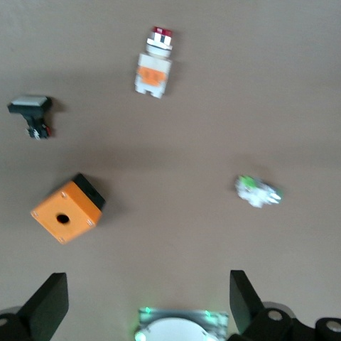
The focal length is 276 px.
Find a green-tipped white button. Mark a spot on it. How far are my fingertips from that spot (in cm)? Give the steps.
Where the fingertips would meet: at (150, 277), depth: about 16.4 cm
Green-tipped white button: at (258, 191), depth: about 40.9 cm
Ahead = object depth - fingertip depth = 40.9 - 16.4 = 24.5 cm
Right of the fingertips: about 14.6 cm
Down from the fingertips: about -3.6 cm
Straight-line distance = sqrt(ahead^2 + right^2 + down^2) = sqrt(24.5^2 + 14.6^2 + (-3.6)^2) = 28.7 cm
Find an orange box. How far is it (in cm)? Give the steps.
Pixel: (67, 211)
Edge pixels: (48, 231), (95, 189)
Span in the image = sqrt((95 - 48)^2 + (231 - 189)^2) = 63 px
Actual span: about 9.9 cm
Distance from the camera = focal length * actual span / span in the image = 276 * 9.9 / 63 = 43.4 cm
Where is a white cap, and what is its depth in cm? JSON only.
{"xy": [154, 74], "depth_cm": 34.8}
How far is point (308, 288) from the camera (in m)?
0.55
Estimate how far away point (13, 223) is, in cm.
52.0
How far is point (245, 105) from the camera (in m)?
0.39
